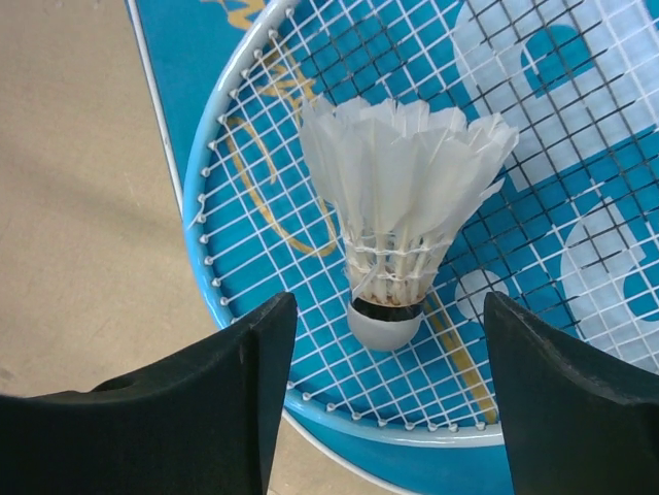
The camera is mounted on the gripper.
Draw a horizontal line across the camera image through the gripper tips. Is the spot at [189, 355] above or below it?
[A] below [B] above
[A] below
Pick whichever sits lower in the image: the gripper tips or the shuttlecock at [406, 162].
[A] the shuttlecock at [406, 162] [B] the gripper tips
[B] the gripper tips
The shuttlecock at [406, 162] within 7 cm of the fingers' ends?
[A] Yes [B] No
[A] Yes
